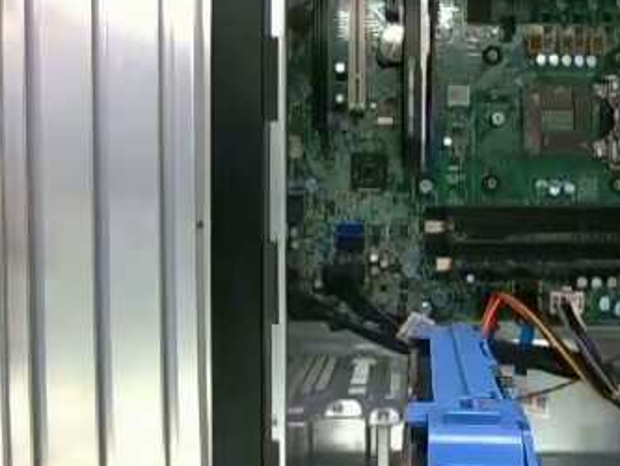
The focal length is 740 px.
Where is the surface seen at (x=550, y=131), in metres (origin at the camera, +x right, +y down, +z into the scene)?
(0.139, -0.059, 0.415)

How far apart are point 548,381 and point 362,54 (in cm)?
20.6

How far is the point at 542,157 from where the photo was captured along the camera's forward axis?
1.372ft

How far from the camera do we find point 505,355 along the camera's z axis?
0.376 metres

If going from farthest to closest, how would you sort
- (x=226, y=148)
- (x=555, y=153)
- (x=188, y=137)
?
1. (x=188, y=137)
2. (x=555, y=153)
3. (x=226, y=148)

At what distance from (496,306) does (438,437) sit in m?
0.263

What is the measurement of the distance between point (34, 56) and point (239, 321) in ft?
0.896

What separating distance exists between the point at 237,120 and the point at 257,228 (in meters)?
0.040

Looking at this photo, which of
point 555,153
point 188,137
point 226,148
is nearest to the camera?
point 226,148

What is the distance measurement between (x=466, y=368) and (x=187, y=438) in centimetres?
30.2

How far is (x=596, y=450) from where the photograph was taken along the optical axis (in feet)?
1.429

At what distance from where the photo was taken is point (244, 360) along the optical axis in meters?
0.281

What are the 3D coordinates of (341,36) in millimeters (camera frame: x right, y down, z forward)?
(19, -113, 425)

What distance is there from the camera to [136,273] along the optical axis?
1.527ft

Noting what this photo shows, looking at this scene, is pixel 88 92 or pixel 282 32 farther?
pixel 88 92

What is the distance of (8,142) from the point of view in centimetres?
47.3

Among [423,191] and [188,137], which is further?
[188,137]

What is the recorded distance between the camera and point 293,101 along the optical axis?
432mm

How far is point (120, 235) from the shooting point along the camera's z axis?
46.6cm

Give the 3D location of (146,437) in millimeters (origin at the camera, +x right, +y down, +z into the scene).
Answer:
(-98, 124, 467)

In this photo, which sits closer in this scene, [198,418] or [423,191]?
[423,191]

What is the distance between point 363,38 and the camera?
1.366ft

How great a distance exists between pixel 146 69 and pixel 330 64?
0.378 feet
